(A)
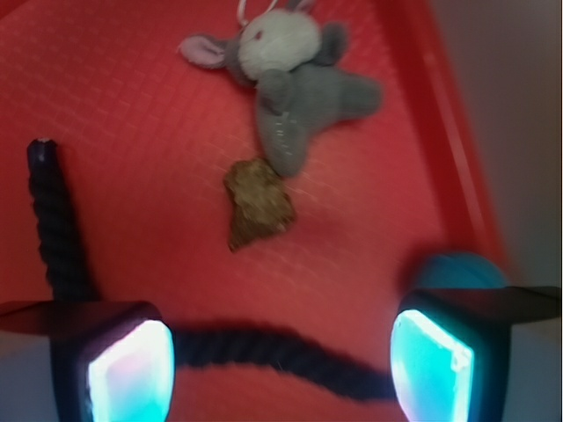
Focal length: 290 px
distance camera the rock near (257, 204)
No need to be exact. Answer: 12 centimetres
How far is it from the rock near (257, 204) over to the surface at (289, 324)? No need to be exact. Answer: 7 centimetres
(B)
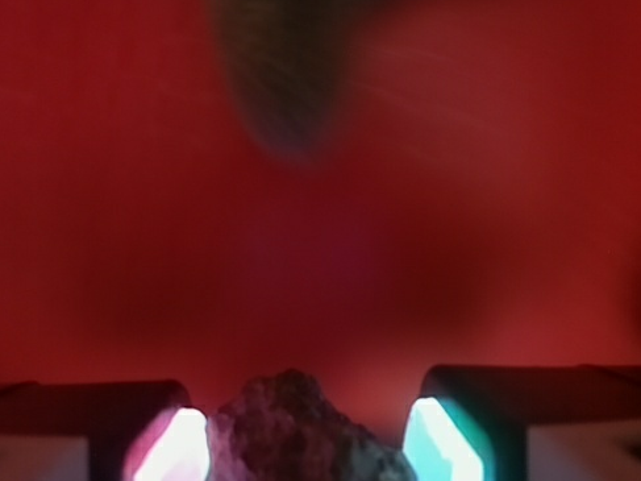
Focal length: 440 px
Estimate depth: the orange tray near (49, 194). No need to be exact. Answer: 10 centimetres
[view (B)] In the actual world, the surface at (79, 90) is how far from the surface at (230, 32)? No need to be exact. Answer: 4 centimetres
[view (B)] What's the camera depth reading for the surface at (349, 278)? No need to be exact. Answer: 10 centimetres
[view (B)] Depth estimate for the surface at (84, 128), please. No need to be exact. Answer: 9 centimetres
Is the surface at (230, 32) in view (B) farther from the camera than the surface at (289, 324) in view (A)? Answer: No
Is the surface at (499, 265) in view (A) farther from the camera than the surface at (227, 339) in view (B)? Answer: Yes
